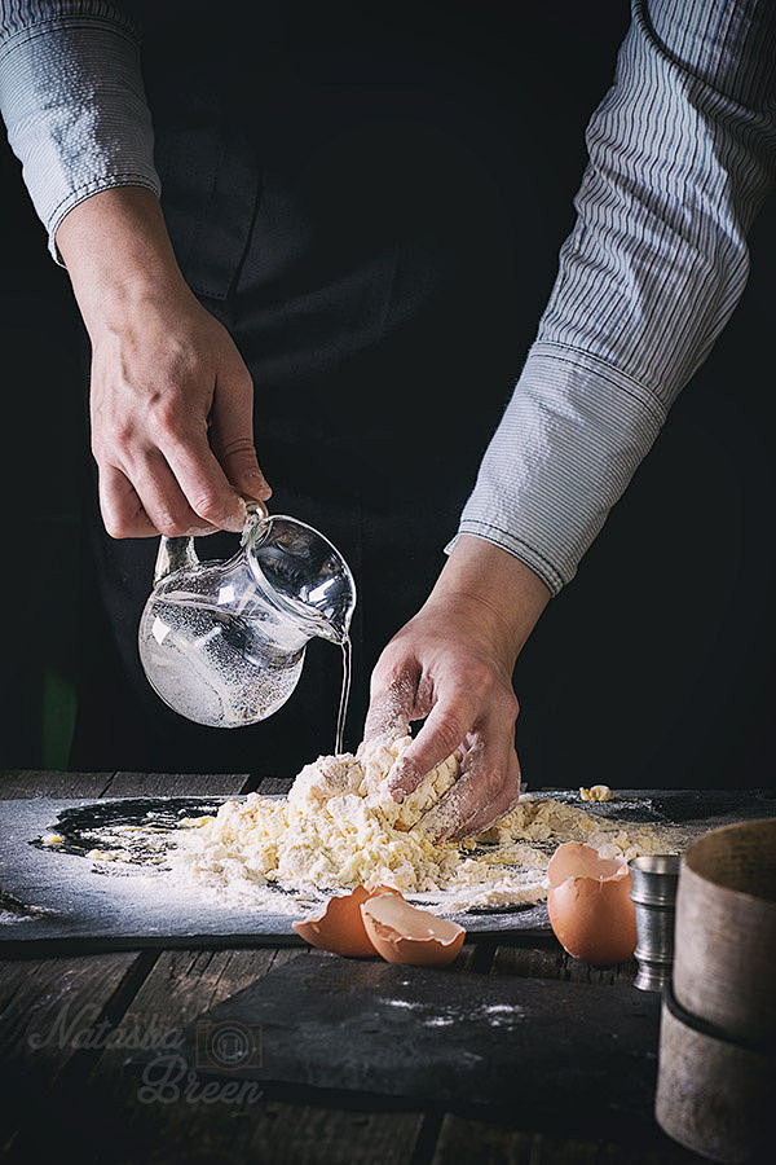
Between the glass pitcher near (242, 619) and the surface at (321, 408), what's the distance in feet? Round it.

1 foot.

Give the 3D distance separating the surface at (422, 171) and the eggshell fragment near (591, 905).
Options: 1 foot | 2 feet

2 feet

What is the depth value of the surface at (569, 606)?
Options: 9 feet | 5 feet | 18 feet

5 feet

Which one is farther, camera-wise: the eggshell fragment near (591, 905) or the surface at (321, 408)?
Options: the surface at (321, 408) | the eggshell fragment near (591, 905)

the surface at (321, 408)

